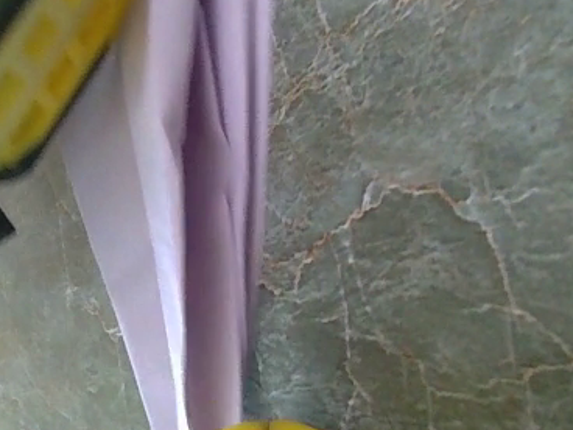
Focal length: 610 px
Depth of point column 67, row 102 minus depth of point column 354, row 382?
Options: 60 mm | 36 mm
36 mm
Determine the additional camera distance of point column 91, row 357 over point column 514, row 245.
Options: 81 mm | 128 mm
81 mm
How far from point column 530, row 201 is point column 67, row 102?
Options: 28 mm | 15 mm | 93 mm | 51 mm
93 mm
